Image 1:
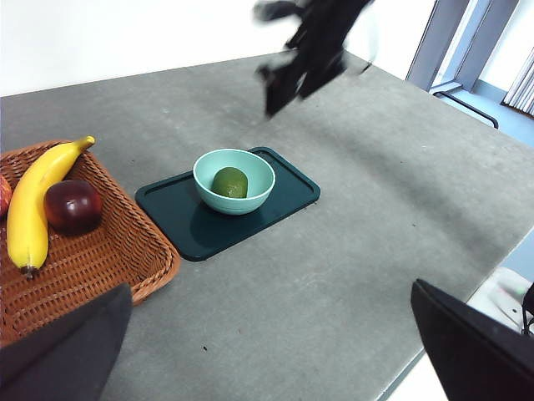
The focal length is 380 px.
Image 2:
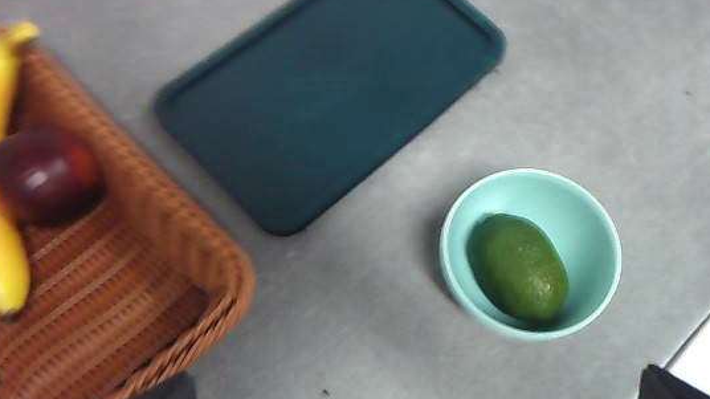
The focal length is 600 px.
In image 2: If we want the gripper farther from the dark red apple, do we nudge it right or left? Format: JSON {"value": "right"}
